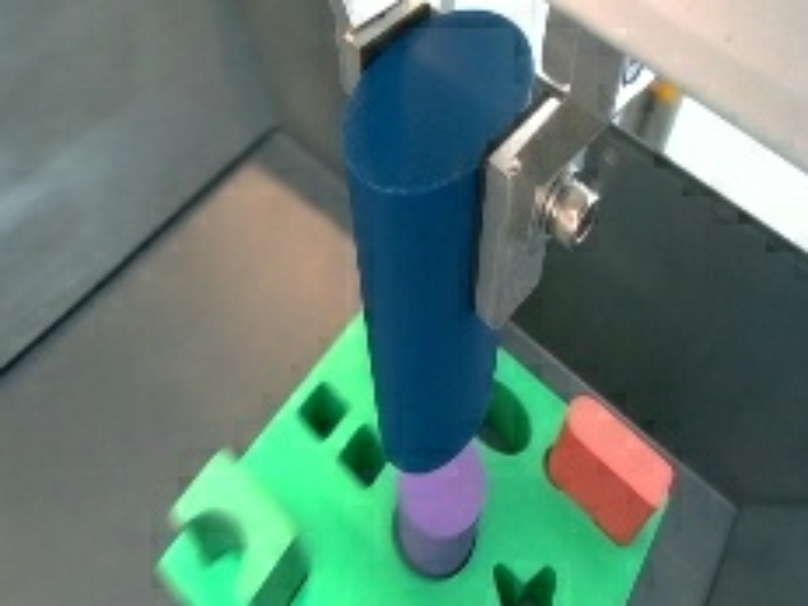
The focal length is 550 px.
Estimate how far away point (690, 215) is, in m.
0.35
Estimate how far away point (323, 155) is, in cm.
53.4
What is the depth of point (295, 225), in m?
0.51
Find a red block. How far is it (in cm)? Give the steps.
Pixel: (596, 460)
Edge pixels: (576, 498), (637, 436)
Size in pixels = sqrt((637 - 576)^2 + (498 - 436)^2) = 87 px
Actual size ≈ 5.1 cm
Depth = focal length * actual size / size in pixels = 550 * 5.1 / 87 = 32.2 cm
